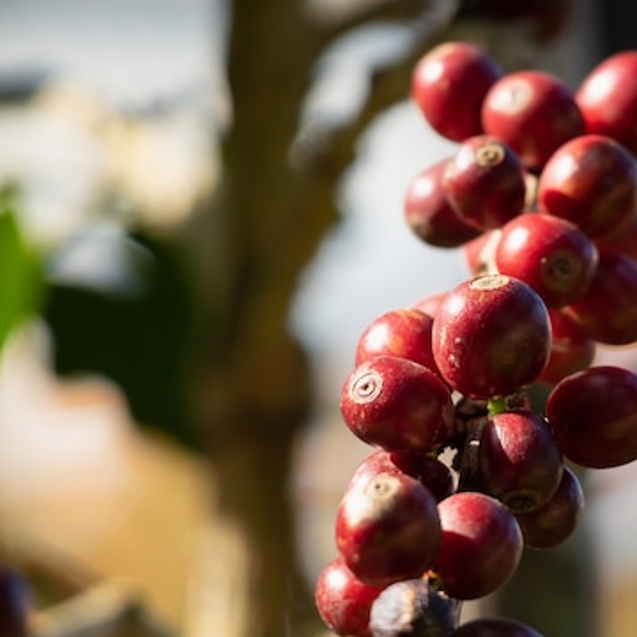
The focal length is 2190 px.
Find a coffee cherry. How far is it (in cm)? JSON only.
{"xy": [491, 337], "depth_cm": 24.0}
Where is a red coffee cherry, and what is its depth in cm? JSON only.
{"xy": [604, 416], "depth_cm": 25.1}
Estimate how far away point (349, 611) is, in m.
0.24
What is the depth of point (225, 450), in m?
0.43
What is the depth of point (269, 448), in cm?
43.3
